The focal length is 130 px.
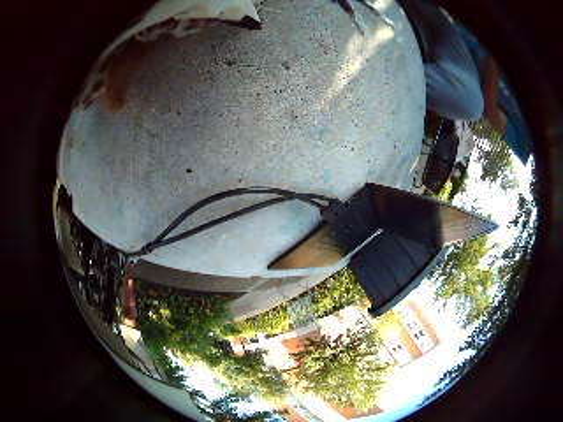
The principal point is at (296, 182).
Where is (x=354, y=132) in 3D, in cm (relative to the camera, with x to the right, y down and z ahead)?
(7.0, -7.1, 13.5)

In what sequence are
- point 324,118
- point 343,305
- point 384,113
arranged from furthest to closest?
1. point 343,305
2. point 384,113
3. point 324,118

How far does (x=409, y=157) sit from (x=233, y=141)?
37.7cm

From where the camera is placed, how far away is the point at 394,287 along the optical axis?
0.38 metres

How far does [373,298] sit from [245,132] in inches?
27.99

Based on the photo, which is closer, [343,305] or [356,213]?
[356,213]

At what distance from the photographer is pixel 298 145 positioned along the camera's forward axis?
11.6 cm

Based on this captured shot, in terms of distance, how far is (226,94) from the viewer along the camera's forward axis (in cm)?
6.8

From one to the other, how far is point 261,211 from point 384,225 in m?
0.40

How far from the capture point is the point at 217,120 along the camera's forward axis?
0.250ft

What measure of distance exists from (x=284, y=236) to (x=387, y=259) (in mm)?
557

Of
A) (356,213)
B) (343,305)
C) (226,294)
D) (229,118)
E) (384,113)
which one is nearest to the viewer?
(229,118)

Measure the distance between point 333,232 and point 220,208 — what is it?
0.20m

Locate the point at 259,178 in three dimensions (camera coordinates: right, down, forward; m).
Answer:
(-0.032, -0.015, 0.120)

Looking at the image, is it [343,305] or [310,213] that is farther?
[343,305]

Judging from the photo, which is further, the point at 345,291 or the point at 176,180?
the point at 345,291

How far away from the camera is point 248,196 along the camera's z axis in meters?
0.13

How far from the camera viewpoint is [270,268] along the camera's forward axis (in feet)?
0.79

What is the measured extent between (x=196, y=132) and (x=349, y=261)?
2.597ft

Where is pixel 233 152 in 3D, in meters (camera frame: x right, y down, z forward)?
(-0.047, -0.033, 0.095)

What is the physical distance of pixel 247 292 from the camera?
1.75m

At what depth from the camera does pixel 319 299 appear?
3818 millimetres

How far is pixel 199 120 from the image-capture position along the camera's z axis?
0.07m
